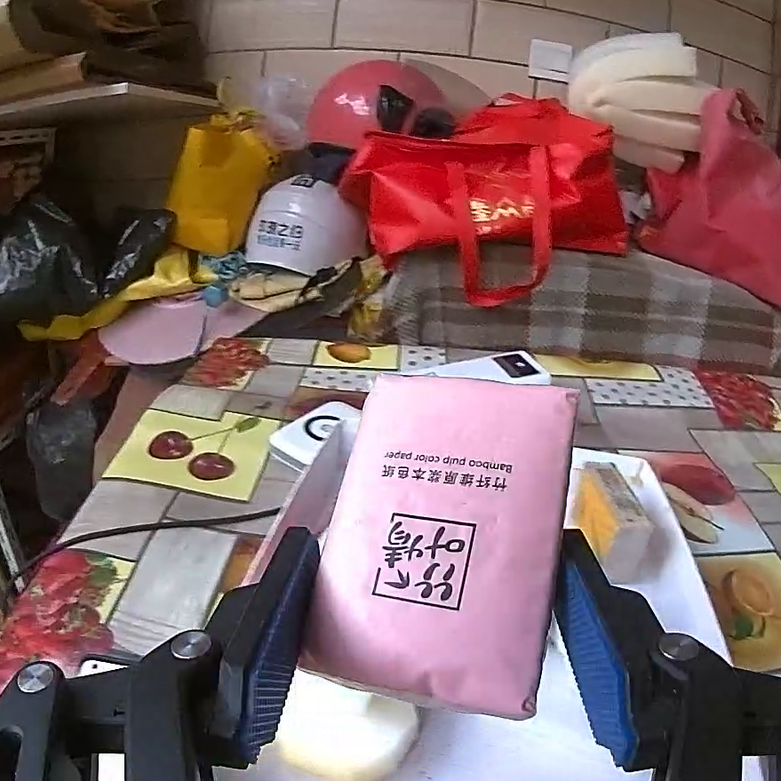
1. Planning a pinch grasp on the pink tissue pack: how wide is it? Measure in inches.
about 1.8 inches
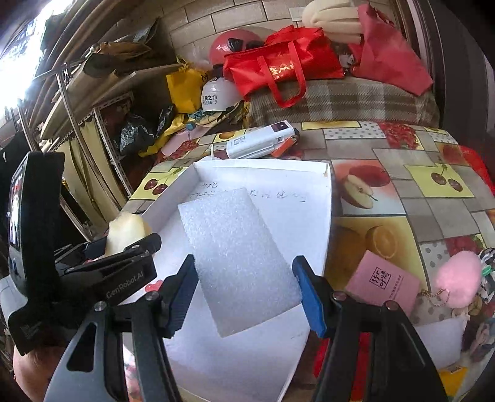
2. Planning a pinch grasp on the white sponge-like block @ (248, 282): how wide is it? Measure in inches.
about 2.1 inches
